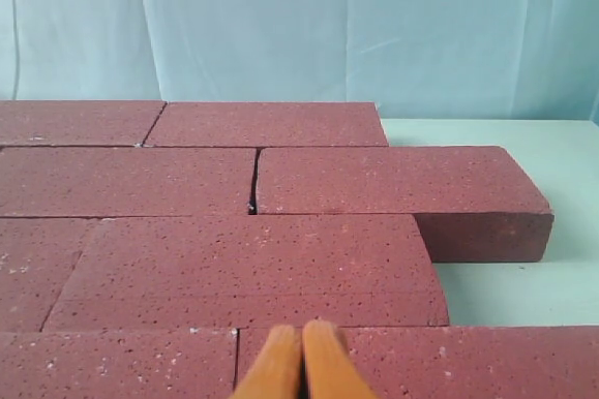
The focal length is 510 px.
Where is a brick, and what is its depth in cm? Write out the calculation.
Position in the image: (479, 211)
Endpoints: (258, 204), (548, 204)
Size in the image = 548 − 258 = 290 px
Actual size ≈ 22.9 cm
Distance from the camera = focal length × actual size ÷ size in the image = 510 × 22.9 ÷ 290 = 40.3 cm
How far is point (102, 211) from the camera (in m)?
0.393
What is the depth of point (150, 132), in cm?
51.3
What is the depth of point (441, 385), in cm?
26.0
